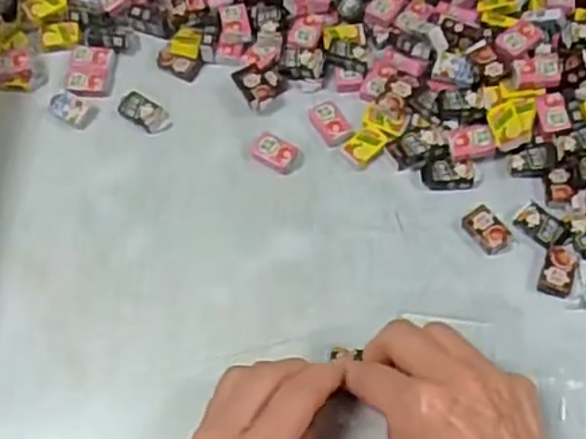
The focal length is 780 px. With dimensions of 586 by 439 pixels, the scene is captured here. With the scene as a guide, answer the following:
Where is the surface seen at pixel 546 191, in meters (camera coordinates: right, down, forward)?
(0.145, -0.016, 0.445)

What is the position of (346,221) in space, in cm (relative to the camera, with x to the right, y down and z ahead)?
(3.1, 0.1, 45.1)

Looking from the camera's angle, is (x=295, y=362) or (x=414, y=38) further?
(x=414, y=38)

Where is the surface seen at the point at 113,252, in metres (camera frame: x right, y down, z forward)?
(-0.102, 0.019, 0.452)

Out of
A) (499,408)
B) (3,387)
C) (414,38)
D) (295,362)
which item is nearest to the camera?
(499,408)

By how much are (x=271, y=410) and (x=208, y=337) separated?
83 millimetres

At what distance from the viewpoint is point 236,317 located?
0.426 meters

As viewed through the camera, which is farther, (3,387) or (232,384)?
(3,387)

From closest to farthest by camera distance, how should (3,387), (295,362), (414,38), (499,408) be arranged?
(499,408) → (295,362) → (3,387) → (414,38)

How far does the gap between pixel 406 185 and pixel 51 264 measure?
8.21 inches

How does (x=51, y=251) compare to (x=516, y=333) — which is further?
(x=51, y=251)

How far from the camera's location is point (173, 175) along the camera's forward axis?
472mm

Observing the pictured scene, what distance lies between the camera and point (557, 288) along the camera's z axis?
417 millimetres

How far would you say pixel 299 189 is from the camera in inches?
18.13

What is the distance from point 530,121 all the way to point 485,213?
59 mm

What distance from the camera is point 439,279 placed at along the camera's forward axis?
0.433 metres

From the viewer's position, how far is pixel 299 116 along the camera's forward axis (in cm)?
48.1

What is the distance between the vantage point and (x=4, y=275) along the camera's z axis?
0.452 meters

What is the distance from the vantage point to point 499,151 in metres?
0.444

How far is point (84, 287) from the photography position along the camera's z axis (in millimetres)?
445

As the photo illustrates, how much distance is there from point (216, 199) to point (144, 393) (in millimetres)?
118

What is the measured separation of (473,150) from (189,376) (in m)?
0.203

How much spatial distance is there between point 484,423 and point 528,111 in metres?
0.196
